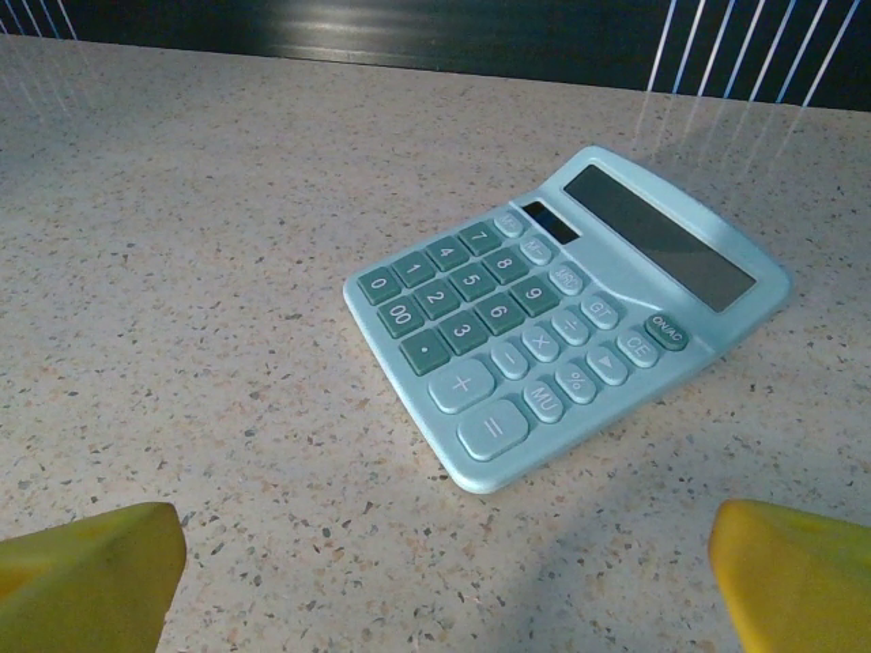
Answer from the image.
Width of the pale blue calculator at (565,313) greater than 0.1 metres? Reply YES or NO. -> YES
